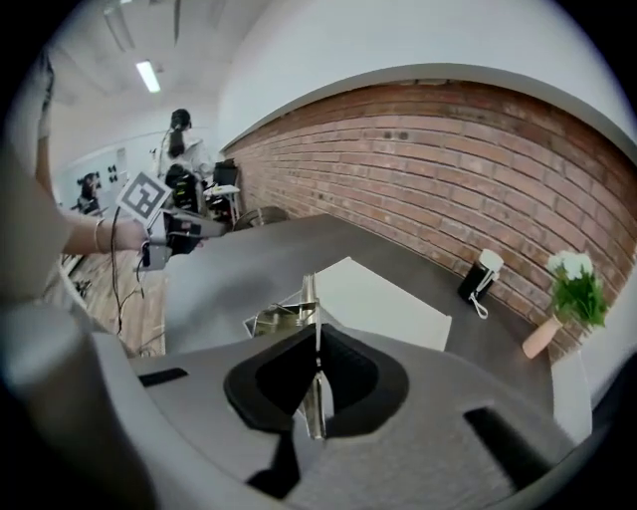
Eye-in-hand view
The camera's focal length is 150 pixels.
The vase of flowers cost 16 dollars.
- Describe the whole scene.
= A gripper reaches over a grey table that has a flat white item, a shiny metallic object and a black and white container with a cord on it. A vase of white flowers with green leaves stands to the right, near a brick wall. On the left, someone's arm is next to a device with a black and white square marker, and there are people and equipment further back in the room.
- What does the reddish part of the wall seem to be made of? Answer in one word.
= Brick
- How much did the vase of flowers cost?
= The vase of flowers cost 16 dollars.
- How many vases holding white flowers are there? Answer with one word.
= One
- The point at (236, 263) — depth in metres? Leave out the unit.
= 0.412
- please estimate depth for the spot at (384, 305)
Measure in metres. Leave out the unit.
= 0.231
